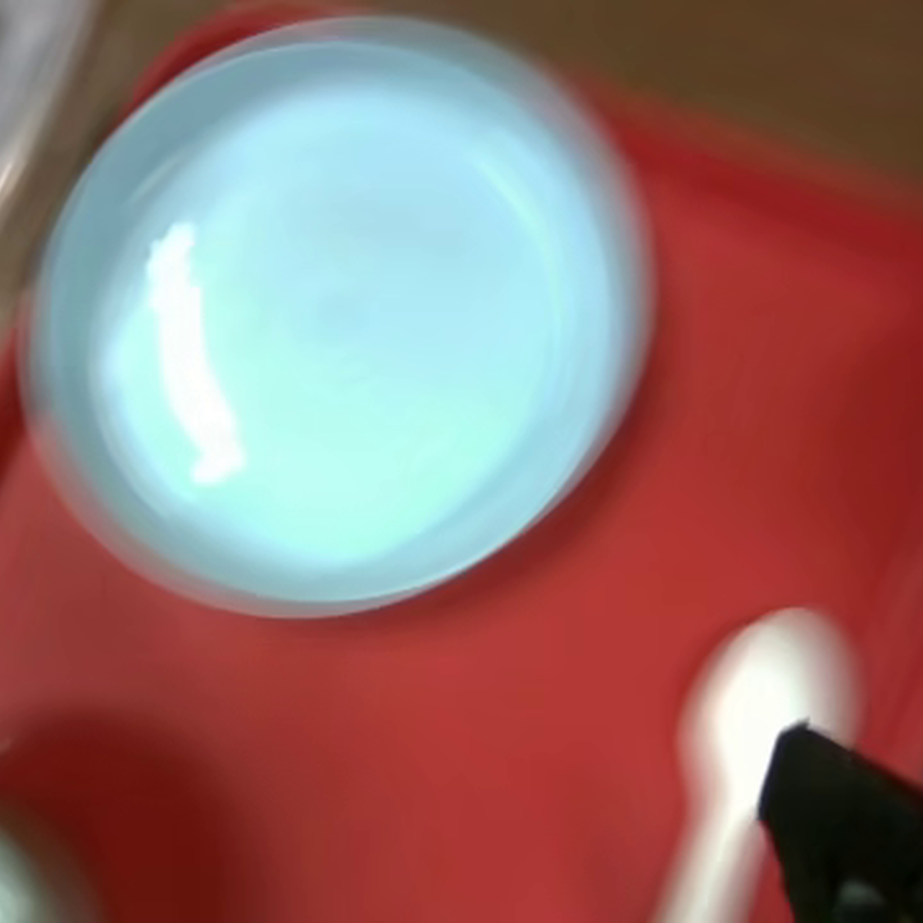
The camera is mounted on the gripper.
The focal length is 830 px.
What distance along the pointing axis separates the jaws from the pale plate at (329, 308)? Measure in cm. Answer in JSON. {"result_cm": 19.8}
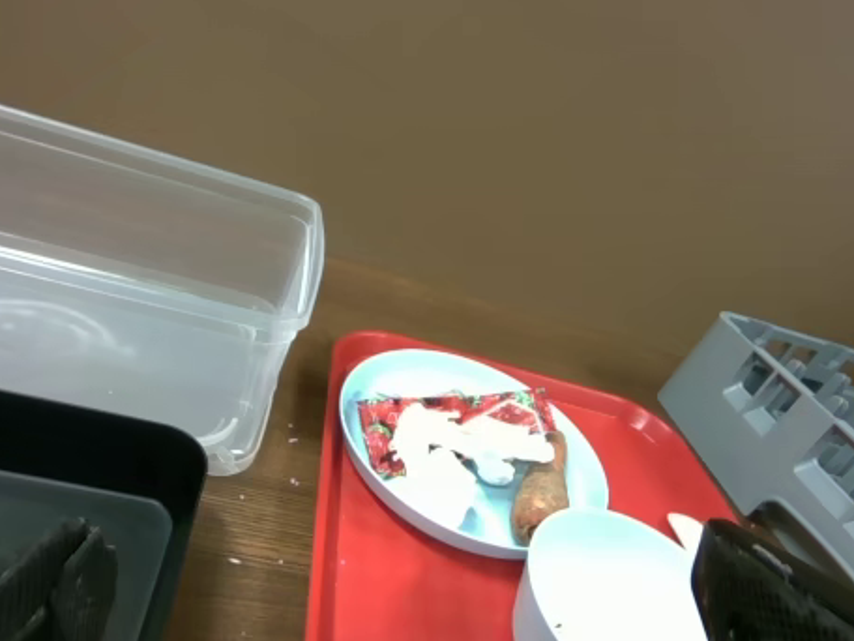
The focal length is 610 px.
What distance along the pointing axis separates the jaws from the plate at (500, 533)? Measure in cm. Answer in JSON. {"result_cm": 19.3}
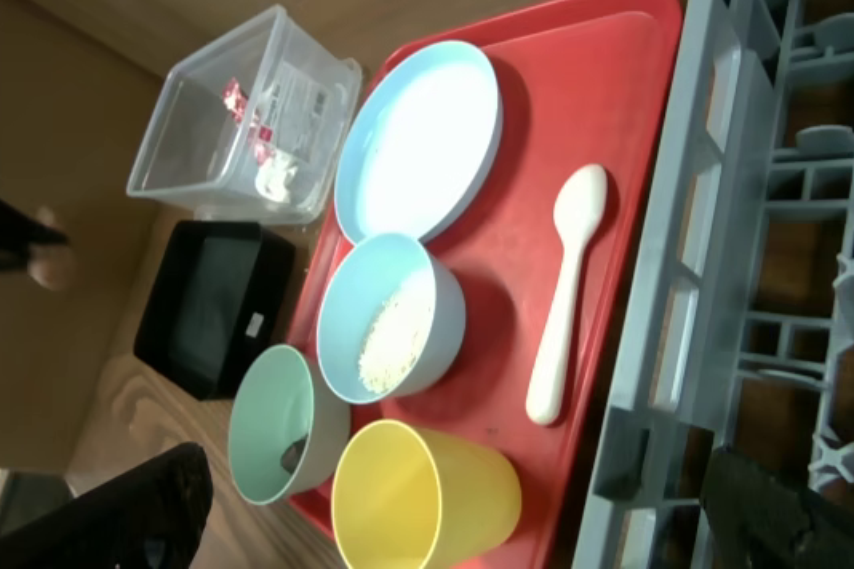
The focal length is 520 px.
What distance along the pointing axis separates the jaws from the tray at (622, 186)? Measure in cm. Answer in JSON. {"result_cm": 22.7}
